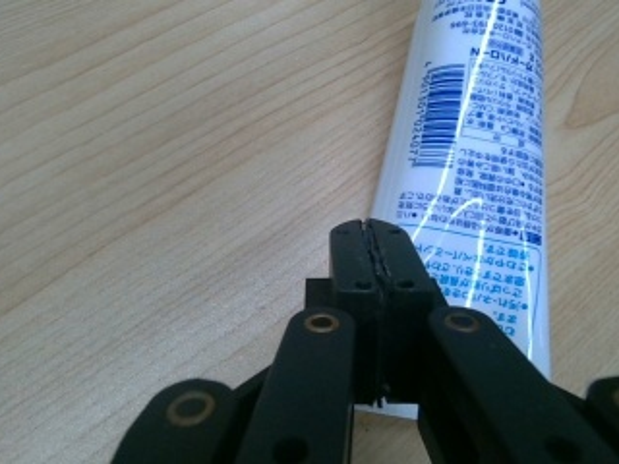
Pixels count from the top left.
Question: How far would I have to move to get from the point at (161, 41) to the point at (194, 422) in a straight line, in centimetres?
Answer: That's roughly 14.6 centimetres.

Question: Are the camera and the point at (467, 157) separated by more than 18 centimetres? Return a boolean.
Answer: False

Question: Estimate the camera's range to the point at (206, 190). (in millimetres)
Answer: The depth is 136 millimetres.

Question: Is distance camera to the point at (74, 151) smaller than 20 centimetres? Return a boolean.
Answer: True

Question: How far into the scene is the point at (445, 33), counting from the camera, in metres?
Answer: Looks like 0.131 metres.

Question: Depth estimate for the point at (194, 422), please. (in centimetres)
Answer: Around 5.4 centimetres.

